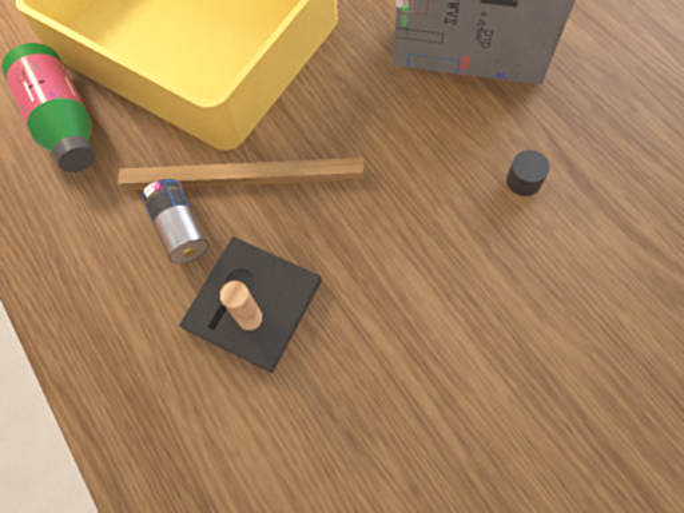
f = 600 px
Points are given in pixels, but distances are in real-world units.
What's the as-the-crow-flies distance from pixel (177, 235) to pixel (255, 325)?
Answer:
~9 centimeters
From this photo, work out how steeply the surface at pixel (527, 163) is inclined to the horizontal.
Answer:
~0 deg
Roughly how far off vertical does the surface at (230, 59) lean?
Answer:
~90 deg
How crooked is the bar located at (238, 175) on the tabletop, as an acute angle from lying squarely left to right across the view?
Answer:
~1 deg
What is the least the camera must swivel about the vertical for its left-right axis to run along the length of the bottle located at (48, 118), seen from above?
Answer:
~60 deg
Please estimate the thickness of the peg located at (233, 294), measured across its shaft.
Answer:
~2 centimeters
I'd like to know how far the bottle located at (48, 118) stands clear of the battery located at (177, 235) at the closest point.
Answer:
~6 centimeters
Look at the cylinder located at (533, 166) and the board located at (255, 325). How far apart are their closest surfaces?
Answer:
~17 centimeters
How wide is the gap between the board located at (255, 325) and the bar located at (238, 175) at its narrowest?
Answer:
~5 centimeters
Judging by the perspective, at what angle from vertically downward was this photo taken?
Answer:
~23 deg
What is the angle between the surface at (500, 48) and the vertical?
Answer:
~0 deg
